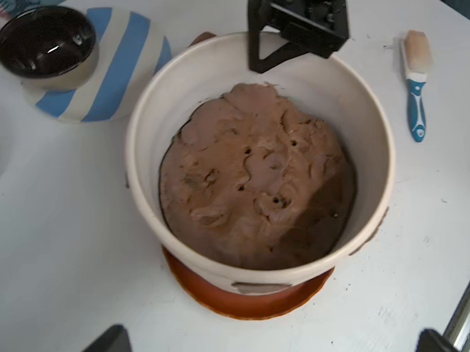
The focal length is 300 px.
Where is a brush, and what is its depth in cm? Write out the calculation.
Position in the image: (416, 92)
Endpoints: (412, 30), (425, 136)
Span in the image = √((425 - 412)² + (136 - 30)²) = 107 px
Actual span ≈ 17.9 cm
Depth = focal length · actual span / span in the image = 300 · 17.9 / 107 = 50.2 cm
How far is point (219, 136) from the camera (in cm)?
29.0
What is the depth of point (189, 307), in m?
0.33
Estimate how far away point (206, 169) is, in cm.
27.4
